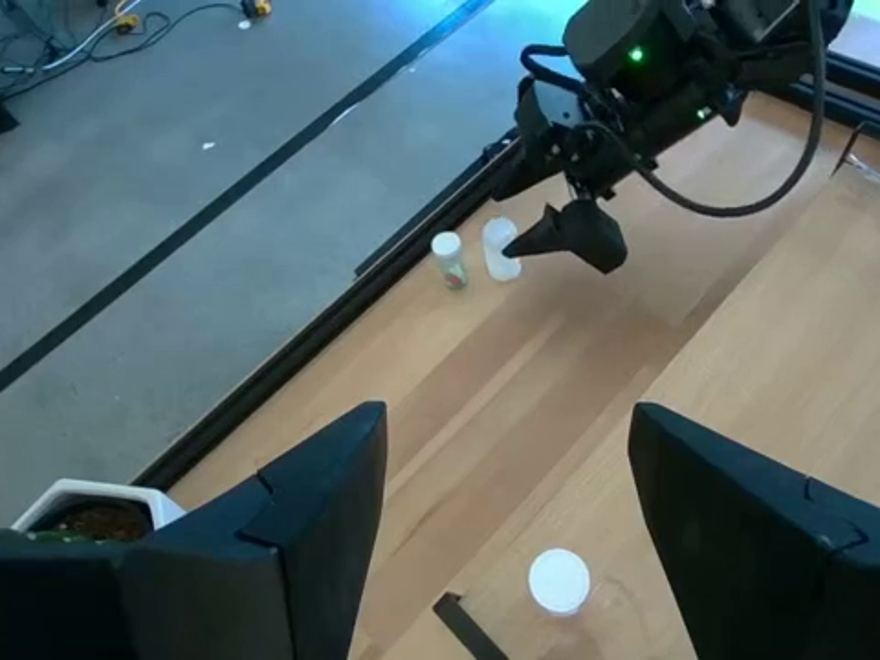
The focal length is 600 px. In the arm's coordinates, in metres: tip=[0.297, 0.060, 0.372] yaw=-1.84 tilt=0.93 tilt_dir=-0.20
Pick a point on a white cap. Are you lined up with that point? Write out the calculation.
White cap: at (560, 574)
Spot straight below the gripper: (517, 619)
Error right in the picture ≈ 0.019 m
Error up in the picture ≈ 0.009 m
Picture right, in the arm's axes = (cos(yaw), sin(yaw)) = (cos(-1.84), sin(-1.84)) = (-0.266, -0.964)
Picture up, in the arm's axes = (-sin(yaw), cos(yaw)) = (0.964, -0.266)
Move = error right · picture right + error up · picture up = 0.019 · (-0.266, -0.964) + 0.009 · (0.964, -0.266) = (0.004, -0.021) m
Target = tip + move = (0.297, 0.060) + (0.004, -0.021) = (0.301, 0.039) m
Length of the move = √(0.004² + (-0.021)²) = 0.021 m
Lined up (within 0.02 m)? 0.021 ≥ 0.02, so no
